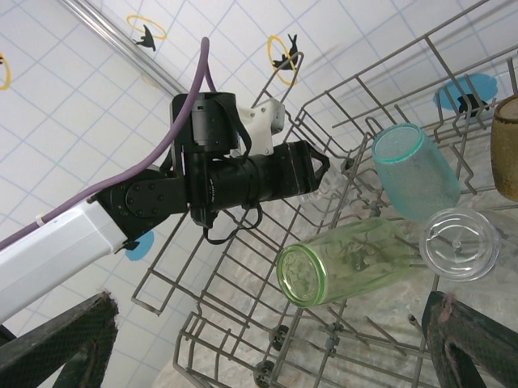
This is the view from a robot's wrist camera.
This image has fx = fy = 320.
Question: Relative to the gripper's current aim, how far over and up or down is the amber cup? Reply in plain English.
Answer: In the wrist camera view, aligning the jaws with the amber cup takes a move of 19.9 cm to the right and 0.4 cm up.

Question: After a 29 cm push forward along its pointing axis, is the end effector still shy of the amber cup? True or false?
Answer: False

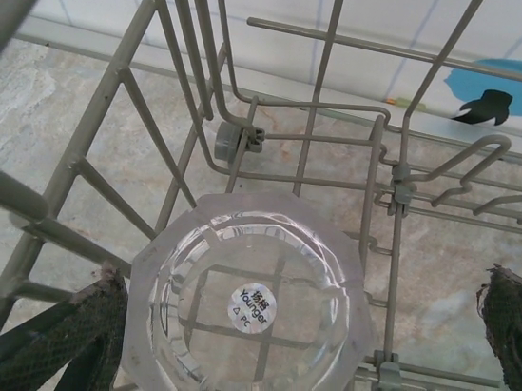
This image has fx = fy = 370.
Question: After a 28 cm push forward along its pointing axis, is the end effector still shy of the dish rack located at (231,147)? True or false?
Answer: False

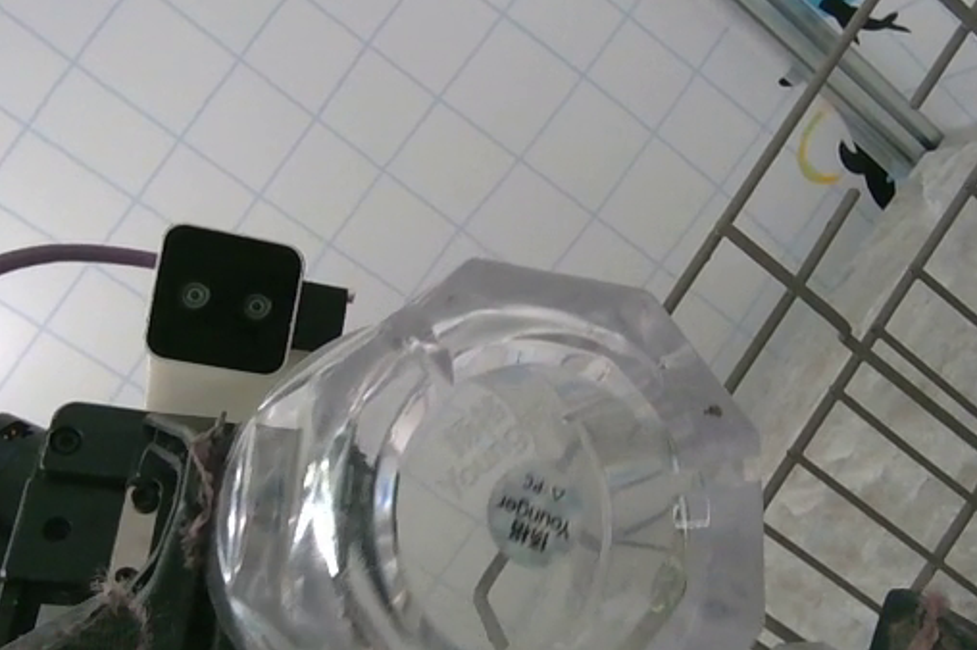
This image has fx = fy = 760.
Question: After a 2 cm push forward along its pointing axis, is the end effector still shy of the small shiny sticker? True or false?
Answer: False

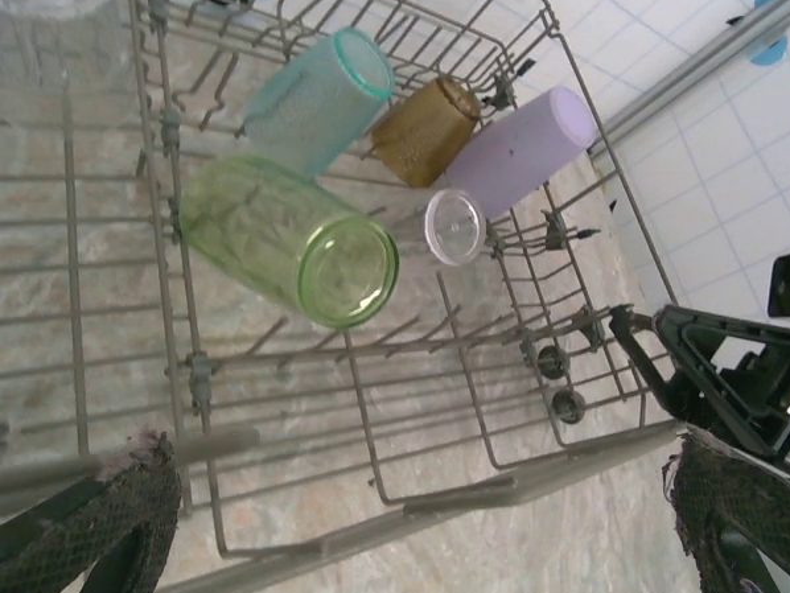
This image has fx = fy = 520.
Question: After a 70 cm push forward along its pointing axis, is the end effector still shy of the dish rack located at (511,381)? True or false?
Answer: False

